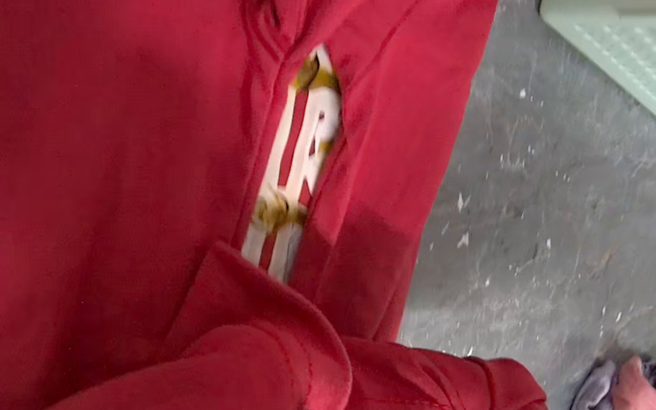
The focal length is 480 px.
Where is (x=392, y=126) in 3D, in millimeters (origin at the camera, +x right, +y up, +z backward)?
(28, 33, -217)

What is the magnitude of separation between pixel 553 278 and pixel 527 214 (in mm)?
80

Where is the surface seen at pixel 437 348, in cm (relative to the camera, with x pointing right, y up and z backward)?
(6.5, -8.0, -30.5)

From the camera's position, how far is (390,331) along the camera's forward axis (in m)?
0.246

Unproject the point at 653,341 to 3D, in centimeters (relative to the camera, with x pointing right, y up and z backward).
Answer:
(38.1, -14.9, -62.0)

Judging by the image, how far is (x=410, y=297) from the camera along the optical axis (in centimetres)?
27.4

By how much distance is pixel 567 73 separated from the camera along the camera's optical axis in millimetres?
331

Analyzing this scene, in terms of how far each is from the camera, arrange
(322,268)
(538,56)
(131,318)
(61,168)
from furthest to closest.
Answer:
(538,56)
(322,268)
(131,318)
(61,168)

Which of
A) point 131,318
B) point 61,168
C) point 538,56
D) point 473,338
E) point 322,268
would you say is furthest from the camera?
point 473,338

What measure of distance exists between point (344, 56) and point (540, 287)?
0.876 feet

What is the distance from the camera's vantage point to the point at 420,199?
0.776ft

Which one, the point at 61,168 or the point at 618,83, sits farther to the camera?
the point at 618,83

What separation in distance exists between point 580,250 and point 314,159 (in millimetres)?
304

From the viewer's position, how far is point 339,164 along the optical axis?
0.203 meters

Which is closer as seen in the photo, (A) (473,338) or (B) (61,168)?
(B) (61,168)

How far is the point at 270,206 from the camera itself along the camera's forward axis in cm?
18.9

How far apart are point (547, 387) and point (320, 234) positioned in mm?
323

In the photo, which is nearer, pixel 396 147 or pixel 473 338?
pixel 396 147

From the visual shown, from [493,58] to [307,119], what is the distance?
0.135 meters

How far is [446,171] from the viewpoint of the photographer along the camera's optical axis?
0.268 meters

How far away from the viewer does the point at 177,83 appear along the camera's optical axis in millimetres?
151

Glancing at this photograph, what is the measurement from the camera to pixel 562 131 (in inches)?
13.57

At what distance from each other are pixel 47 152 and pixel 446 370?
141mm
